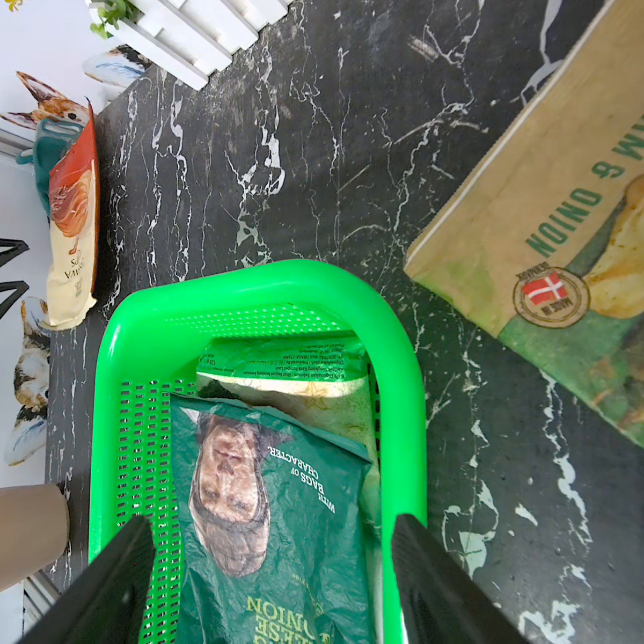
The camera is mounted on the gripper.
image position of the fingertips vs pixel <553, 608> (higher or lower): Higher
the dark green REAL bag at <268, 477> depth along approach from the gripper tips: 117 mm
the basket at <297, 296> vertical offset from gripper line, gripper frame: Up 19 mm
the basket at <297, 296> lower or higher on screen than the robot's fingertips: Higher
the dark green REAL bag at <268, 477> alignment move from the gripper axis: Left 5 mm, then down 110 mm
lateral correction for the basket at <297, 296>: Right
